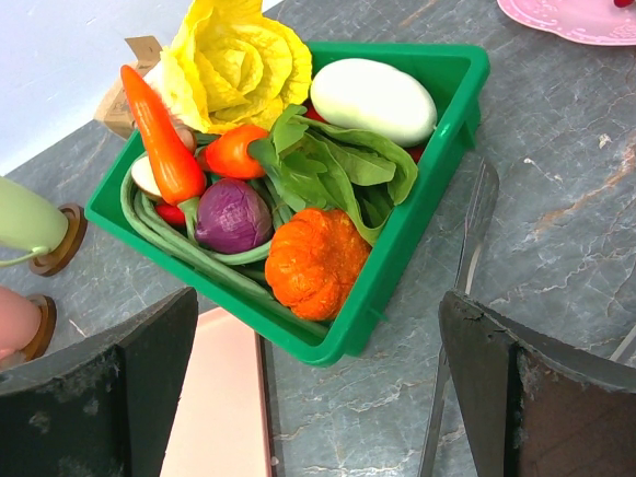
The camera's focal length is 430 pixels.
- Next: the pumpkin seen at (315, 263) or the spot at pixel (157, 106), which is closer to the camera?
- The closer one is the pumpkin seen at (315, 263).
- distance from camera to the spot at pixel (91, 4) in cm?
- Close to 60.3 centimetres.
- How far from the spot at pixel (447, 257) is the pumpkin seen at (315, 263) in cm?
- 10.3 centimetres or so.
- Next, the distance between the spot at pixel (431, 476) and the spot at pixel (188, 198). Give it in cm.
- 30.8 centimetres or so.
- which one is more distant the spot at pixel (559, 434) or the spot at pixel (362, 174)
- The spot at pixel (362, 174) is farther.
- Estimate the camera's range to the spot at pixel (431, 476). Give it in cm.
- I'd estimate 25.7 centimetres.
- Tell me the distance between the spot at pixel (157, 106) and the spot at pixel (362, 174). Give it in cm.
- Close to 23.4 centimetres.
